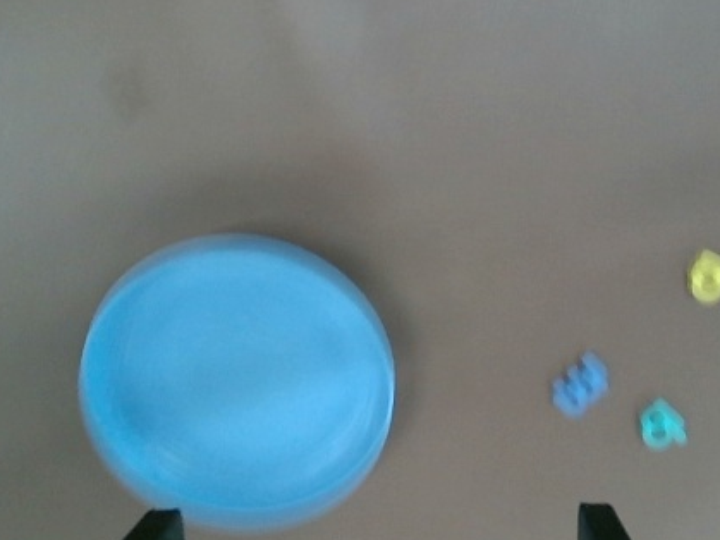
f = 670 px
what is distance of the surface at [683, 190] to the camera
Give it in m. 0.414 metres
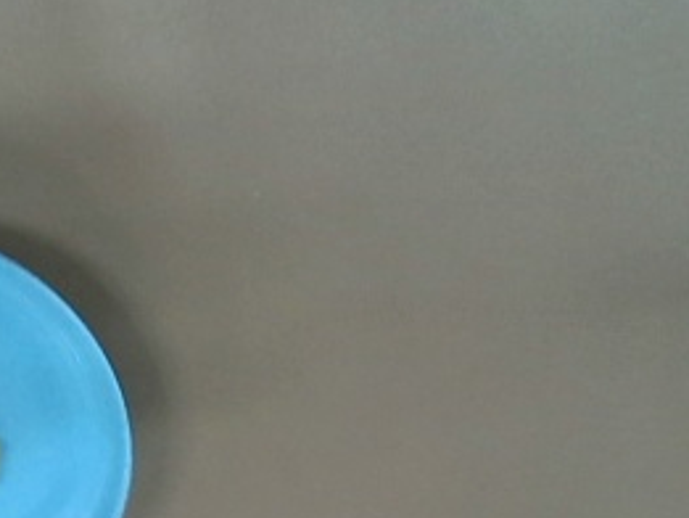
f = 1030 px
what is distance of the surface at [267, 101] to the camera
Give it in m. 0.427 metres
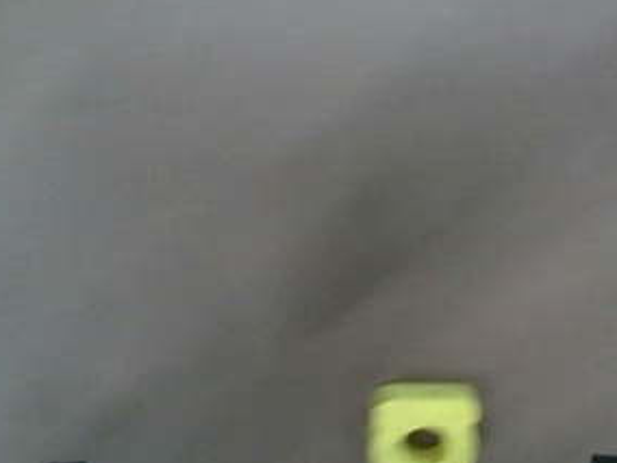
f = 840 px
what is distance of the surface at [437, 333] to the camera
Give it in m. 0.204 metres
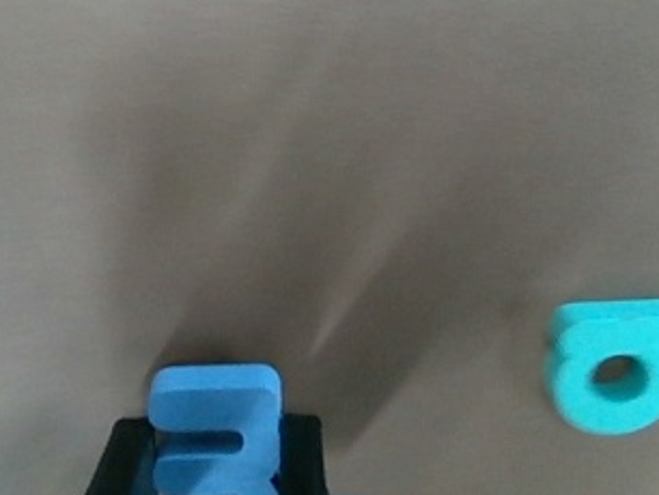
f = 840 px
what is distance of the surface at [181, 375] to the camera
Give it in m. 0.153 metres
